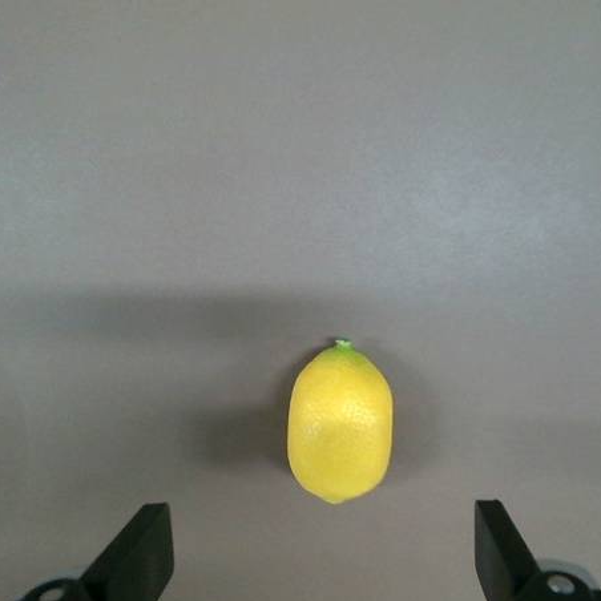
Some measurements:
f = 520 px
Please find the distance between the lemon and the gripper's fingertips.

10.3 centimetres

